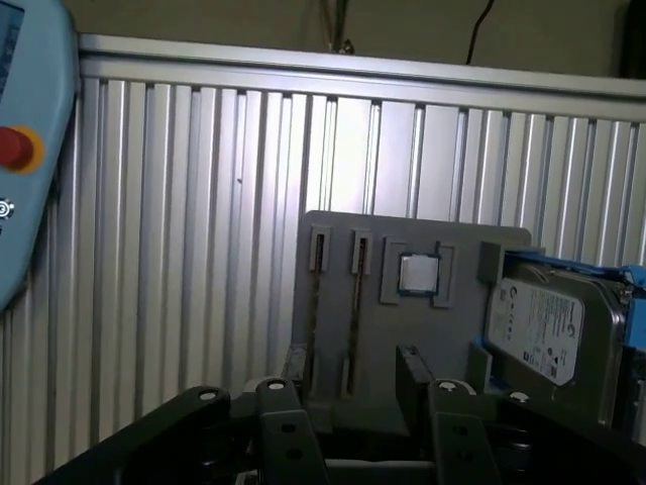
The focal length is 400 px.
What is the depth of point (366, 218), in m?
0.350
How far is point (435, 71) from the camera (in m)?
0.346
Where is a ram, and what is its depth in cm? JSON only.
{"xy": [355, 304], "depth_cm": 35.1}
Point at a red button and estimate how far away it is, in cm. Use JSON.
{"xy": [15, 147], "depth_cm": 29.5}
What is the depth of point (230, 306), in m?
0.362
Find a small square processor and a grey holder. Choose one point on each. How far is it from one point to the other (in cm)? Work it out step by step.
Small square processor: at (419, 274), depth: about 34.3 cm
Grey holder: at (389, 334), depth: about 35.8 cm
Offset in the image plane: about 6.0 cm
Depth offset = 35.8 - 34.3 = 1.5 cm
Distance = sqrt(offset in the image plane^2 + depth offset^2) = sqrt(6.0^2 + 1.5^2) = 6.2 cm
